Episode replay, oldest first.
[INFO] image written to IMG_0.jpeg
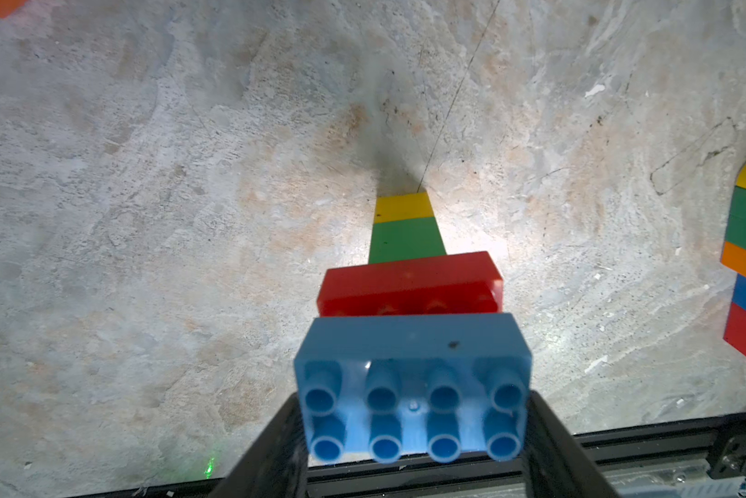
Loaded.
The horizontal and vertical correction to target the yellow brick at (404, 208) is 0.2 in to the left and 0.8 in up.
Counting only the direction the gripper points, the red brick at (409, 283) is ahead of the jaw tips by 1.0 in.
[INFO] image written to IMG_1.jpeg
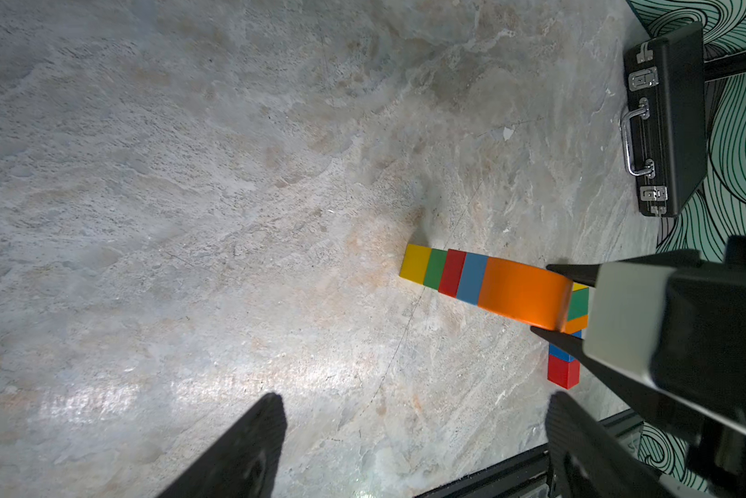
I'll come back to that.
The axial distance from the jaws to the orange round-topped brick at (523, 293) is 3.5 in.
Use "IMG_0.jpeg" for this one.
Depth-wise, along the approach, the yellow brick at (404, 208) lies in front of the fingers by 3.8 in.
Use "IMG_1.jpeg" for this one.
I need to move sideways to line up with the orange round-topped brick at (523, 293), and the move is 2.6 in to the right.
